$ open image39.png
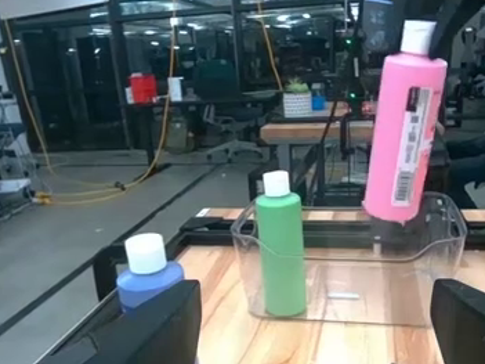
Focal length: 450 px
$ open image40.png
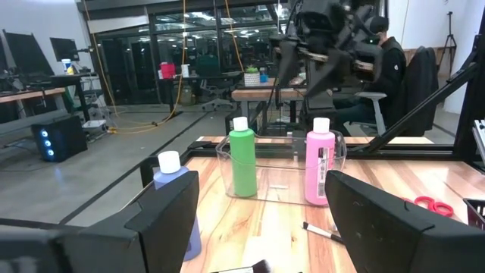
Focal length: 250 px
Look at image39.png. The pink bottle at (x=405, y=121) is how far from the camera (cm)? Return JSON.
{"estimate_cm": 35.7}
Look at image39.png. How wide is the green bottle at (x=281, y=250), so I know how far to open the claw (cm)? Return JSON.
{"estimate_cm": 4.8}
